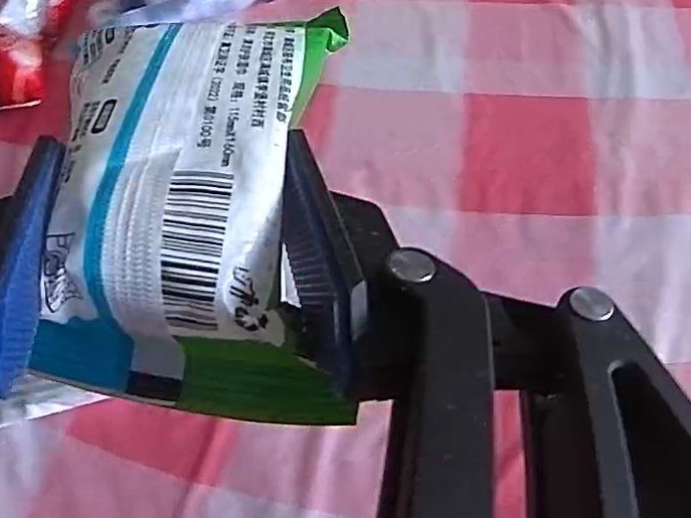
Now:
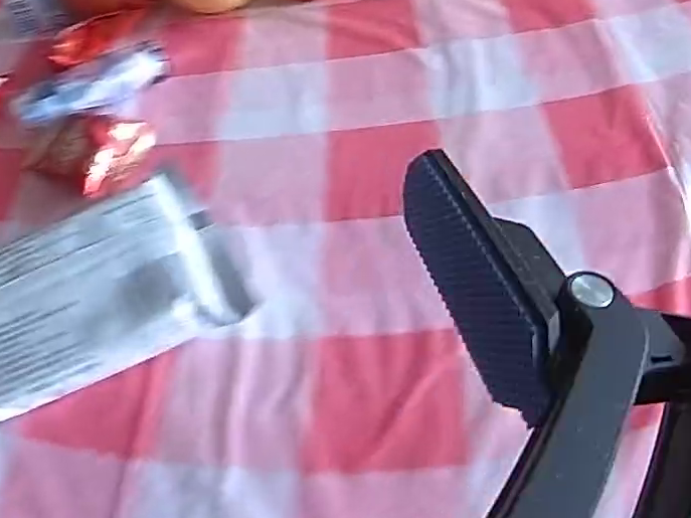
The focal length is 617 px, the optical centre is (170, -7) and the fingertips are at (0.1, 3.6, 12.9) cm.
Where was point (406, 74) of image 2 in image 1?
[556, 36]
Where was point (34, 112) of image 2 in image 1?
[117, 24]
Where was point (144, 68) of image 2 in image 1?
out of view
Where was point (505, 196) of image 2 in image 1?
[657, 211]
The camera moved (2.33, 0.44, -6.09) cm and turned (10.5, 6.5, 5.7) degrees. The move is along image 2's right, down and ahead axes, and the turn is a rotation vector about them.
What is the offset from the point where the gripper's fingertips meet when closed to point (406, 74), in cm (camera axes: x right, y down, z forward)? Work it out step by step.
Match in image 1: (556, 36)
Lens distortion: too large to triangulate
Estimated depth ≈ 31.3 cm
Right of the camera ≈ 12.7 cm
Down from the camera ≈ 4.4 cm
From the fingertips = (right, down, depth) - fingertips = (12.7, 4.4, 31.3) - (0.1, 3.6, 12.9) = (12.6, 0.8, 18.4) cm
Between the fingers? no
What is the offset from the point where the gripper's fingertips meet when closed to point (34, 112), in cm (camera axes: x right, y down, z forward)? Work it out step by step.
Match in image 1: (117, 24)
Lens distortion: too large to triangulate
Estimated depth ≈ 33.7 cm
Right of the camera ≈ -7.7 cm
Down from the camera ≈ 6.7 cm
From the fingertips = (right, down, depth) - fingertips = (-7.7, 6.7, 33.7) - (0.1, 3.6, 12.9) = (-7.8, 3.1, 20.8) cm
Between the fingers? no
